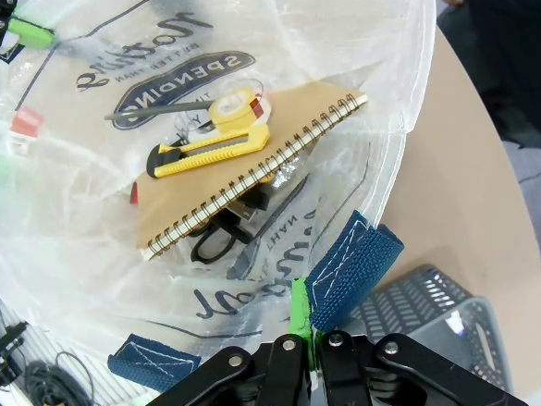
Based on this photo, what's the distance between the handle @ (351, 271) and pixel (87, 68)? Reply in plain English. Roughly 23.9 cm.
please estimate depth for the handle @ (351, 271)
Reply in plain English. Roughly 11.9 cm from the viewpoint.
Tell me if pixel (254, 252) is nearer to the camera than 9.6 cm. No.
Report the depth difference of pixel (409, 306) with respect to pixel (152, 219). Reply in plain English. Around 5.7 cm deeper.
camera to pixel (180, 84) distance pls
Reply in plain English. About 28.3 cm from the camera.
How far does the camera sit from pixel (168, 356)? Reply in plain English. About 13.7 cm from the camera.
